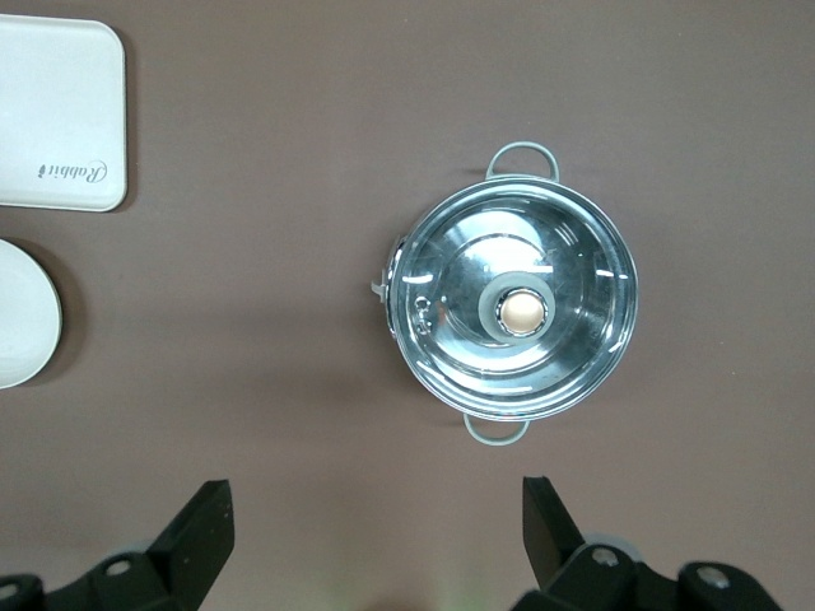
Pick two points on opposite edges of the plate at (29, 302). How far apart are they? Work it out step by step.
Actual size ≈ 15.6 cm
Edges: (30, 256), (30, 378)
Size in the image = 378 - 256 = 122 px
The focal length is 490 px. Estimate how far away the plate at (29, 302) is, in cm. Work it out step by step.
Distance from the camera = focal length · actual size / size in the image = 490 · 15.6 / 122 = 62.7 cm
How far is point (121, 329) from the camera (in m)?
0.636
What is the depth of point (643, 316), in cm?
60.7
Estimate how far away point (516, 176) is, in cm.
47.4
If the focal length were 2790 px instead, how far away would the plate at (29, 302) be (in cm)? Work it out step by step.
Distance from the camera = focal length · actual size / size in the image = 2790 · 15.6 / 122 = 356.8 cm
